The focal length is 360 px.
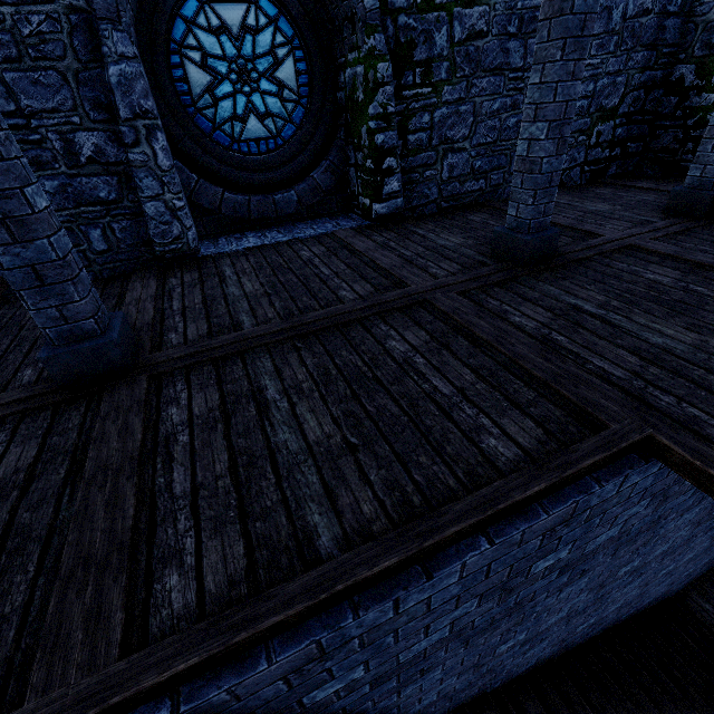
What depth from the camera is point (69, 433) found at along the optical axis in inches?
98.5

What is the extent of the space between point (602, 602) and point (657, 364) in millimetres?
3220

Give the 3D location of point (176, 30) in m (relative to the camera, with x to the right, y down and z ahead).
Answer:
(-2.47, -4.47, 4.89)

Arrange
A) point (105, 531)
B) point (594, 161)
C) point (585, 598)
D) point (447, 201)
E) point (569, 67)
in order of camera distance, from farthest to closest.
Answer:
1. point (594, 161)
2. point (447, 201)
3. point (585, 598)
4. point (569, 67)
5. point (105, 531)

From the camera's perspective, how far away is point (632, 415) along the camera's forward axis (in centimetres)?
221

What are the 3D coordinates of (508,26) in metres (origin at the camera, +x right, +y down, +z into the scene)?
(2.32, -5.07, 5.47)

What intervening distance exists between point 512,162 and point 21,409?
25.9 ft

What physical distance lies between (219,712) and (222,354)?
2.32 metres

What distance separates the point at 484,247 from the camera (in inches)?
193

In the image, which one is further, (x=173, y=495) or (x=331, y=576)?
(x=173, y=495)

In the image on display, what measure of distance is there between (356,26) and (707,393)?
5.71 meters

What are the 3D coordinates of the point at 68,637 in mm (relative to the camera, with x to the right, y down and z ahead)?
(-1181, 1149, 1462)

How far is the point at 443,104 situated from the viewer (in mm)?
5672

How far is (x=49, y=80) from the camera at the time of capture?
3900 millimetres

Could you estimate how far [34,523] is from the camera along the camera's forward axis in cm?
194

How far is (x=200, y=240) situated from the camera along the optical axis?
609 centimetres

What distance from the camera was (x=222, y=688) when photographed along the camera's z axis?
1.41 metres

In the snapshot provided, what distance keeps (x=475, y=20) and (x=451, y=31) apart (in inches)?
17.2

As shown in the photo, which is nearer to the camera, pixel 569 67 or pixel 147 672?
pixel 147 672

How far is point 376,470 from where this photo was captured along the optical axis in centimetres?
206

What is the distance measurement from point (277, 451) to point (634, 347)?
2.83 m

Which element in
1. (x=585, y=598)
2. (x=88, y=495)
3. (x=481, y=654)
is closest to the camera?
(x=88, y=495)

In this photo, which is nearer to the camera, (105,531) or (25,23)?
(105,531)
